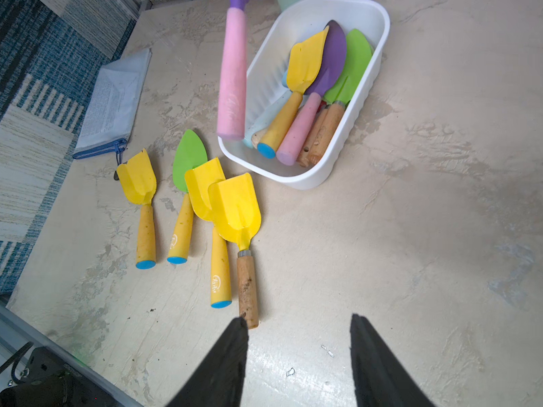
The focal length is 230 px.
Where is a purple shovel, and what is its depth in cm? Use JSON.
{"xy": [333, 58], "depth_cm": 31.5}
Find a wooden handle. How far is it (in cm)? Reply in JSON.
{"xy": [336, 111], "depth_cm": 29.3}
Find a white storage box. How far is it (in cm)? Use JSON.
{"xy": [306, 17], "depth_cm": 35.6}
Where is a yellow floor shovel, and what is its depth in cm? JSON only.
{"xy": [136, 175], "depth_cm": 40.9}
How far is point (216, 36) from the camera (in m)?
0.476
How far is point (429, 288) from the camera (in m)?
0.247
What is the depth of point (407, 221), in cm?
27.2
